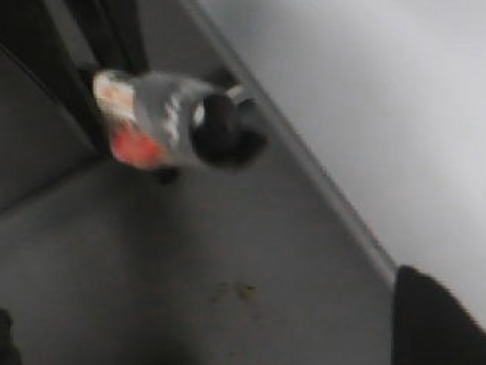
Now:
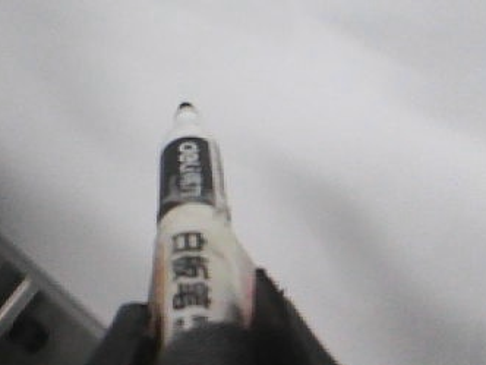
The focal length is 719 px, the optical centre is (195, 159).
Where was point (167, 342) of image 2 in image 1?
on the gripper
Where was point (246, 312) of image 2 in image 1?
on the gripper
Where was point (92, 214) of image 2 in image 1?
[375, 96]
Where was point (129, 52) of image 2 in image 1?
out of view
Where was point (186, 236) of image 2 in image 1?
moved
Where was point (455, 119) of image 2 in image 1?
out of view
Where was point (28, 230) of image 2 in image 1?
[289, 86]
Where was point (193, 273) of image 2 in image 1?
moved
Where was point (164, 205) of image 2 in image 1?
moved
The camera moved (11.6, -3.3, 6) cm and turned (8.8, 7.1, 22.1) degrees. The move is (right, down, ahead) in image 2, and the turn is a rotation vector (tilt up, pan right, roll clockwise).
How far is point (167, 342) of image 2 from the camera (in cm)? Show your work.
In image 1: it moves with the camera, so can't triangulate
Estimated depth ≈ 9.8 cm
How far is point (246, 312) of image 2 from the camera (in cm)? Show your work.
In image 1: it moves with the camera, so can't triangulate
Estimated depth ≈ 10.8 cm
